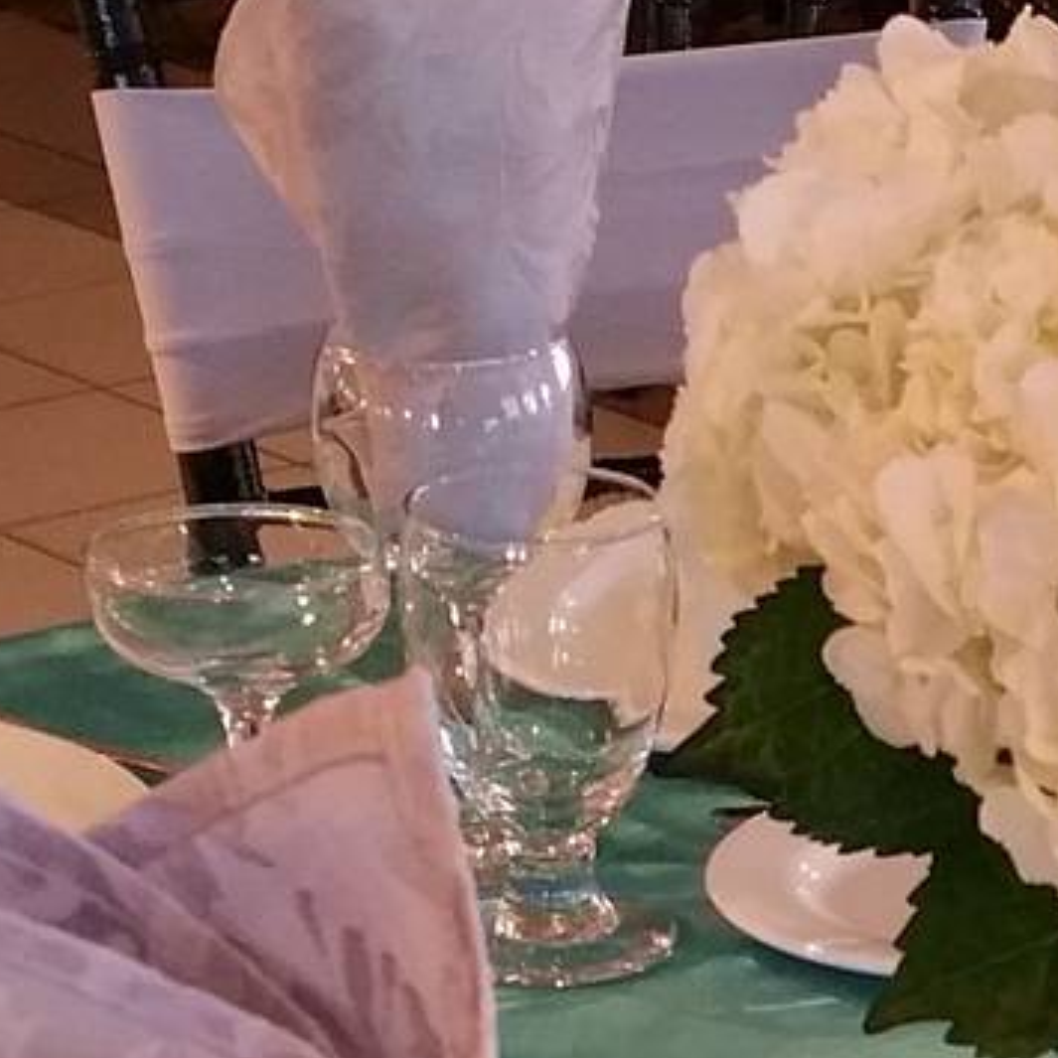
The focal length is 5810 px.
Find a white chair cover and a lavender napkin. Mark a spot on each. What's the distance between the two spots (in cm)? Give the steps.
White chair cover: at (272, 272), depth ≈ 239.3 cm
Lavender napkin: at (439, 49), depth ≈ 199.2 cm
Gap across the image ≈ 15.6 cm
Depth gap = 239.3 - 199.2 = 40.1 cm
Distance = sqrt(gap across the image^2 + depth gap^2) = sqrt(15.6^2 + 40.1^2) = 43.0 cm
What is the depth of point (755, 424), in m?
1.491
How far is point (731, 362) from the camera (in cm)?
149.1
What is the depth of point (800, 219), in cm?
150.5
